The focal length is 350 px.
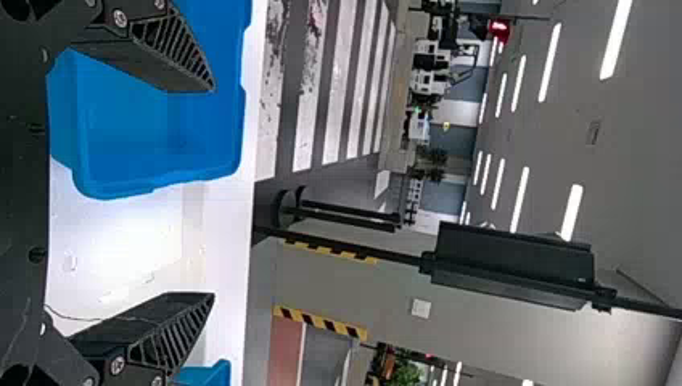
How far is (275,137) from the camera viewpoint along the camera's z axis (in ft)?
7.995

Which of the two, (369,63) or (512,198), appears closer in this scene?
(369,63)

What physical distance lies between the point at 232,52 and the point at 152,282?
331 mm

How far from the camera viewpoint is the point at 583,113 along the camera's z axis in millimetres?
4167

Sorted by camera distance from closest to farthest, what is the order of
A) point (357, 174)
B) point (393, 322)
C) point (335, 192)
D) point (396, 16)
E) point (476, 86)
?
point (393, 322) < point (335, 192) < point (357, 174) < point (396, 16) < point (476, 86)

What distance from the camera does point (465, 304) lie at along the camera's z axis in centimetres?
243.7

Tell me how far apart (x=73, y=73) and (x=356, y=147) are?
462.2 centimetres

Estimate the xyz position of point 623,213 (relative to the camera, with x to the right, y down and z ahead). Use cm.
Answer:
(242.6, 18.4, 296.6)

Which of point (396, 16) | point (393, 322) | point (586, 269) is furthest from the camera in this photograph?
point (396, 16)

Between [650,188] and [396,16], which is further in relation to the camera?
[396,16]

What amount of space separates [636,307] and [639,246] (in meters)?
1.582

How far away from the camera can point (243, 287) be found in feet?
2.404

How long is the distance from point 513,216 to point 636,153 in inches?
128.87

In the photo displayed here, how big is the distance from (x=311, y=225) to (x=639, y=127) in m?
2.941

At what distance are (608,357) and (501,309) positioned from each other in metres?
0.697

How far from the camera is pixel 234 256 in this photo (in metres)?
0.672

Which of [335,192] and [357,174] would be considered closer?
[335,192]

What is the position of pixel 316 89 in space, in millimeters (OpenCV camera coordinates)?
(-219, -888, 3010)

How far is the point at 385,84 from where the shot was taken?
606.9cm

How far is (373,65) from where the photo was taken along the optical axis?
4964 millimetres

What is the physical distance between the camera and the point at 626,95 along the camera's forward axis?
3265mm

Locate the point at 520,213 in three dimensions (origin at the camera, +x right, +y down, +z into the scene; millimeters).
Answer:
(3056, 366, 5921)

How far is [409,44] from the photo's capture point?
278.78 inches
